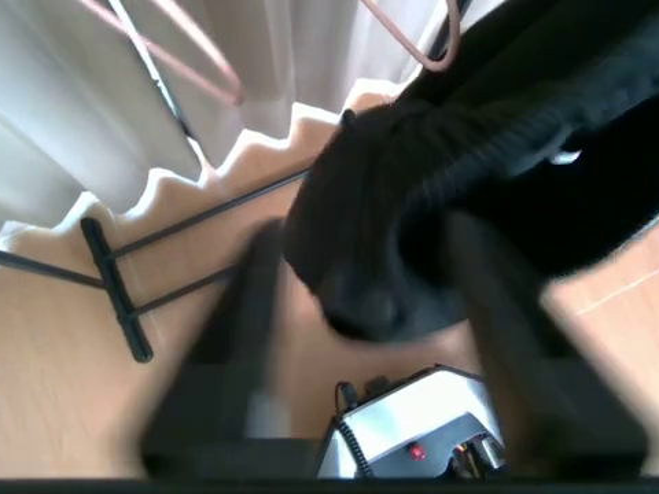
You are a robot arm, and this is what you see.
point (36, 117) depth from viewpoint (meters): 0.718
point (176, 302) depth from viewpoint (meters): 1.159
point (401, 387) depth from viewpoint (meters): 0.928
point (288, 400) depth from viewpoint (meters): 1.144
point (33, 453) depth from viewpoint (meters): 1.066
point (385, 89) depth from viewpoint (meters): 1.320
